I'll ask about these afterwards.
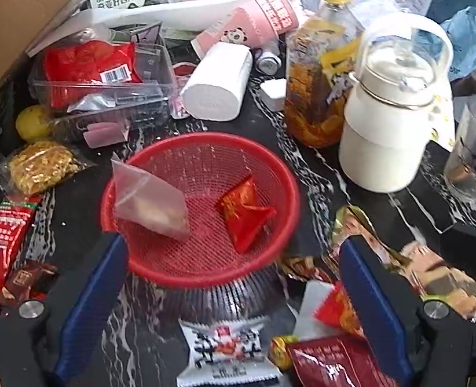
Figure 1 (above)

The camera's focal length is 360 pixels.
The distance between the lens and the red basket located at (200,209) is 38cm.
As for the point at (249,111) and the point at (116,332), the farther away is the point at (249,111).
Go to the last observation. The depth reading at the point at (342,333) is 25cm.
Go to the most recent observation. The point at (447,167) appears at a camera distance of 38cm.
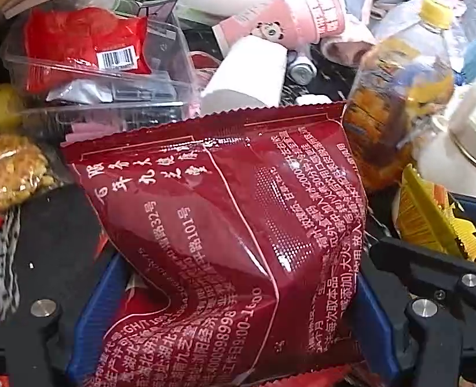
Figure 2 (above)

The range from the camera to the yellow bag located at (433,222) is 13cm.
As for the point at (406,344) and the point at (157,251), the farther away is the point at (157,251).
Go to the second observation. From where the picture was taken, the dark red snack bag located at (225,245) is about 9cm away.
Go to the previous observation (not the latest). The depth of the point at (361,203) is 38cm.
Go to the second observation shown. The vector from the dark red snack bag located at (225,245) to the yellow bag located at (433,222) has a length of 9cm.
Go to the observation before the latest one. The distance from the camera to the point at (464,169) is 35cm.
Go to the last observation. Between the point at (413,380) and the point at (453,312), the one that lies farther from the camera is the point at (453,312).
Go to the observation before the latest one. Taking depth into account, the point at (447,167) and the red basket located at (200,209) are 30cm apart.
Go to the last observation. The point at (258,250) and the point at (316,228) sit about 2cm from each other.
